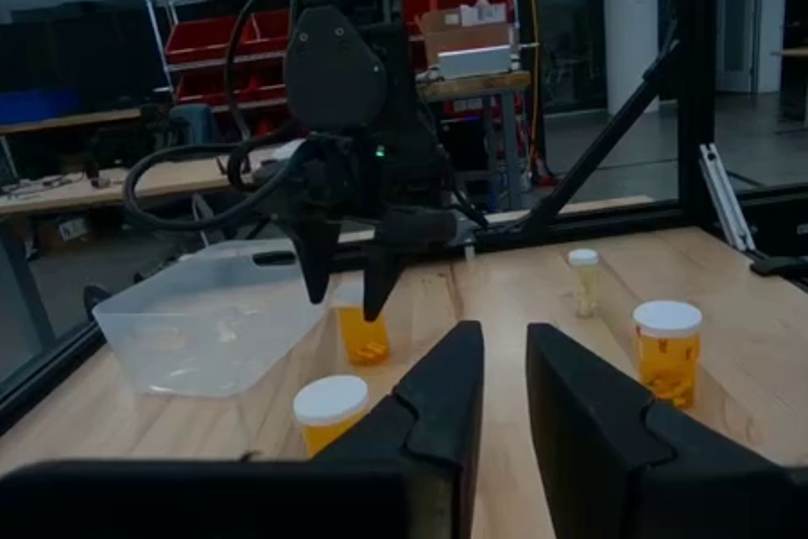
Input: Suppose you drive the end effector forward by 98 millimetres. Would you still come up short of the white cap at (332, 400)? (yes/no)
Output: yes
Input: What planar move lines the claw up with the white cap at (332, 400), no forward motion? In millimeters, please. No need to be exact.
Output: 88 millimetres left; 145 millimetres down
